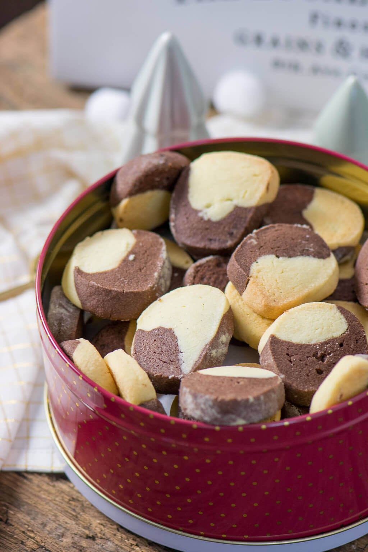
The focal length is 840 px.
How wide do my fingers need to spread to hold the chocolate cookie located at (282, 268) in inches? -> 2.0 inches
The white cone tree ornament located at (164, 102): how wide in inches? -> 1.8 inches
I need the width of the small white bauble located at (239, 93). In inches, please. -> 1.4 inches
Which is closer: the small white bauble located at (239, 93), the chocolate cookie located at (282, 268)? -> The chocolate cookie
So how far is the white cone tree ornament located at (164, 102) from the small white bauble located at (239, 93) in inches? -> 3.6 inches
